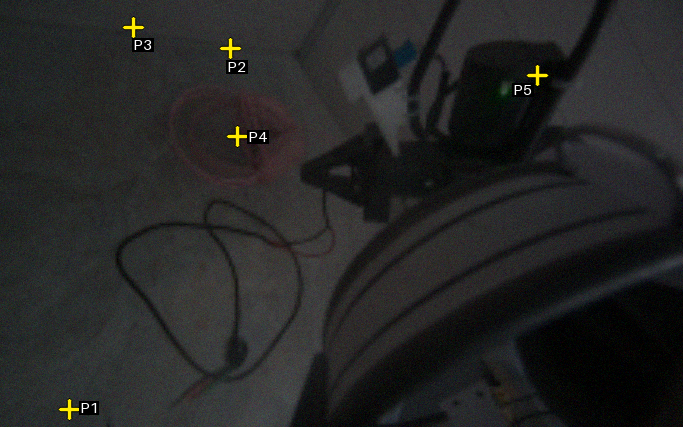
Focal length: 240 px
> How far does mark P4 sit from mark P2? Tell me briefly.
roughly 9.7 in
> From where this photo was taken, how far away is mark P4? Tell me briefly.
About 19.6 in from the camera.
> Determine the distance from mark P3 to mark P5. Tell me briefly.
25.0 in or so.
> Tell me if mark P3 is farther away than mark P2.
Nope
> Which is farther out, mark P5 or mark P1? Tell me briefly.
Mark P1 is the more distant one.
